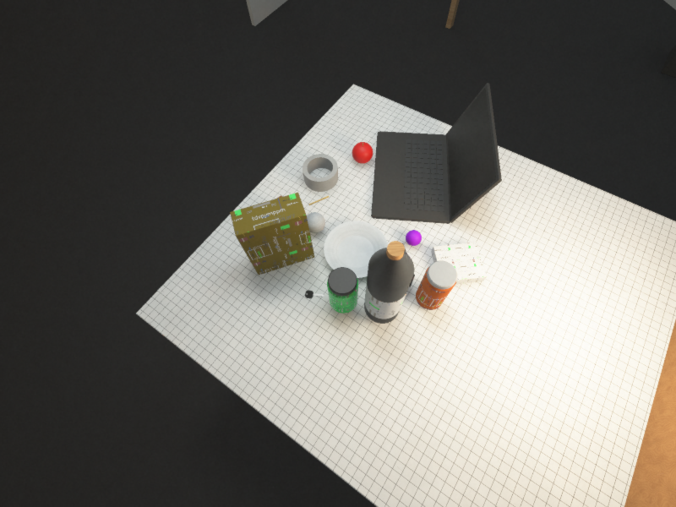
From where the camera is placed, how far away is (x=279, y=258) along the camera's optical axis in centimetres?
89.3

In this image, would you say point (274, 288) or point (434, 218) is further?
point (434, 218)

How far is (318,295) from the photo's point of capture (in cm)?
90.3

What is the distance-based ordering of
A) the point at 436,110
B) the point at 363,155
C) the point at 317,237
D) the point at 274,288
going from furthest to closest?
the point at 436,110 → the point at 363,155 → the point at 317,237 → the point at 274,288

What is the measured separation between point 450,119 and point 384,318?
1.835 metres

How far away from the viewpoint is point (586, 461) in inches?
28.54

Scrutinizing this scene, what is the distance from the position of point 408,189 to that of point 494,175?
260 mm

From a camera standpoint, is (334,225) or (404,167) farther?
(404,167)

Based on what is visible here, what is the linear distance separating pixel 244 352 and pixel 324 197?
0.480 meters

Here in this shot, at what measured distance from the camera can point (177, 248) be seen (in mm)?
1886

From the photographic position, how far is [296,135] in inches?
87.55

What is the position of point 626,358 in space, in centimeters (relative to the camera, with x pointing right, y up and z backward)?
(66.0, -24.0, -81.3)

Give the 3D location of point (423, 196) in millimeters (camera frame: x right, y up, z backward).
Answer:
(246, 163, -1019)

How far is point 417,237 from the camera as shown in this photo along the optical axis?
928mm

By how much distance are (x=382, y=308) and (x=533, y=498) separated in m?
0.470

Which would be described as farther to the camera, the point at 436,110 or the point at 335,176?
the point at 436,110

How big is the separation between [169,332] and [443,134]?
97.1 centimetres

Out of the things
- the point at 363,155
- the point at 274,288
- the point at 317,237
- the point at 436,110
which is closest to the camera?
the point at 274,288

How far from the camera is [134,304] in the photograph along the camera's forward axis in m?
1.750

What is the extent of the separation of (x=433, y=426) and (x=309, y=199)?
0.663 m

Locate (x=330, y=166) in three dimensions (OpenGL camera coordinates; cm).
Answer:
(-2.1, 26.1, -106.2)

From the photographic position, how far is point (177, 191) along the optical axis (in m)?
2.056

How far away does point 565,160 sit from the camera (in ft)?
6.788
